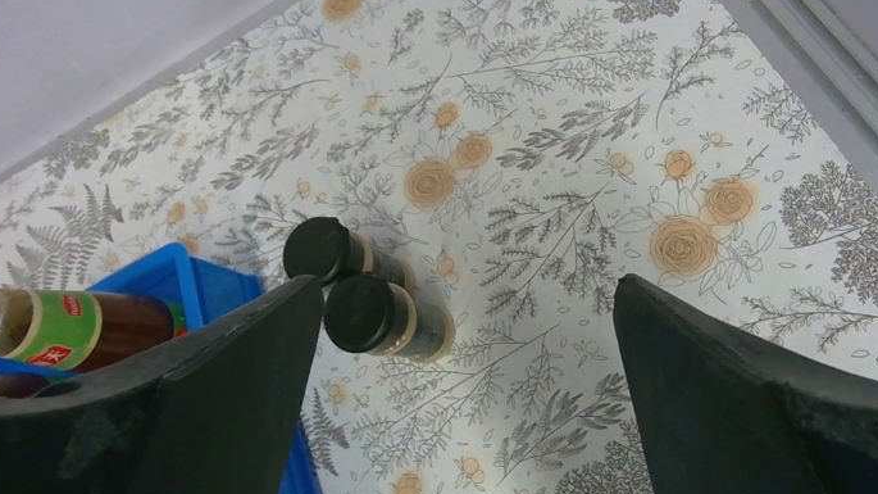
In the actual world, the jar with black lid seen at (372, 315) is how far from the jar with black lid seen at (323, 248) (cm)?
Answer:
4.9 centimetres.
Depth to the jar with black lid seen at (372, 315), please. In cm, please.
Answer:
28.1 centimetres.
